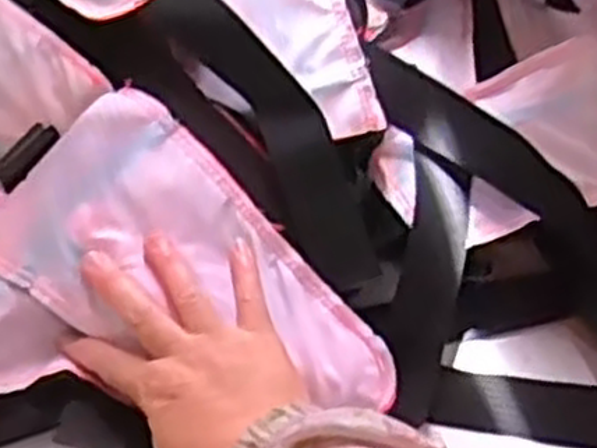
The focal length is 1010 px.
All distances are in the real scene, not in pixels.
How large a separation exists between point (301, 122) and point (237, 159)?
4.4 centimetres

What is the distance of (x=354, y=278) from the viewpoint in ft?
1.97

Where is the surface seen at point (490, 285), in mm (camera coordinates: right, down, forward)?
(122, 39, 648)

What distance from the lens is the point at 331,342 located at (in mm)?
571

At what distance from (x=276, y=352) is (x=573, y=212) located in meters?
0.23

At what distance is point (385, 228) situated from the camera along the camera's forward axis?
24.14 inches

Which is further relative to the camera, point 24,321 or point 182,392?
point 24,321

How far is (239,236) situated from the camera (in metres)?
0.58

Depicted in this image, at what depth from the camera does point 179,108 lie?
0.61m

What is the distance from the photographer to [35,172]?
22.51 inches

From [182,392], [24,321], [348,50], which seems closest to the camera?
[182,392]

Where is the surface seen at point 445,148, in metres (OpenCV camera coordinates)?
(0.091, -0.047, 0.627)

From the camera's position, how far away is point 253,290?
0.56m

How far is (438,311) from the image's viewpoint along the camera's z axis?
0.61 meters

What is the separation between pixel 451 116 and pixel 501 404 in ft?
0.58

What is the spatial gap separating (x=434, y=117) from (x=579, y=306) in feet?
0.49

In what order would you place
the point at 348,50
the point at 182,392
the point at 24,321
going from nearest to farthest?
the point at 182,392, the point at 24,321, the point at 348,50

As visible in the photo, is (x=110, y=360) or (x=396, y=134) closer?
(x=110, y=360)

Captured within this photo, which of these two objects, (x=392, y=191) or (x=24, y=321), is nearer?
(x=24, y=321)

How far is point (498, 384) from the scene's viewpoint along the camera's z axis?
62.2cm

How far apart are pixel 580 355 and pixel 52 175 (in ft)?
1.11

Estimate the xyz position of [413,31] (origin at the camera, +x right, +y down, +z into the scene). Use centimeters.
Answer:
(8.7, -14.6, 76.8)

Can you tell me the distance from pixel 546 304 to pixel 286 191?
18.4 cm
